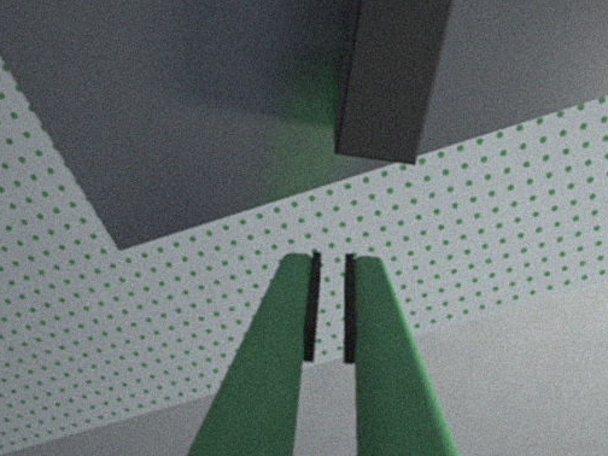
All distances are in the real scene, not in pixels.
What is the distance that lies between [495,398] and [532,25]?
3.907ft

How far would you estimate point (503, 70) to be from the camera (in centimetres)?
21.3

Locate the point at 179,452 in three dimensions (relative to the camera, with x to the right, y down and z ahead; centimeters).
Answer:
(-34.1, 61.8, 132.5)

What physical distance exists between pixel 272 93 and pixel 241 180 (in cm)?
4.7

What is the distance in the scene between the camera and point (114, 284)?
0.902 ft

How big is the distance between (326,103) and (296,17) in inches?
1.55

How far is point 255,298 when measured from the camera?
27.5cm

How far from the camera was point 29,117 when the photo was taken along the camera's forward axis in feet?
0.768

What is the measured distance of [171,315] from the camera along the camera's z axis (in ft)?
0.929

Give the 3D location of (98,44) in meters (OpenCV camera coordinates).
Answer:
(-0.092, -0.083, 0.217)

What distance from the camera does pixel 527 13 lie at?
0.202m

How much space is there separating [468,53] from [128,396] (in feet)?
0.935

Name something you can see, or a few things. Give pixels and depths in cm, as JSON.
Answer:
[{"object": "block", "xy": [390, 70], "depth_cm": 17.6}]

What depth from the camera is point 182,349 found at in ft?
0.965

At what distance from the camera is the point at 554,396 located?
3.883 ft
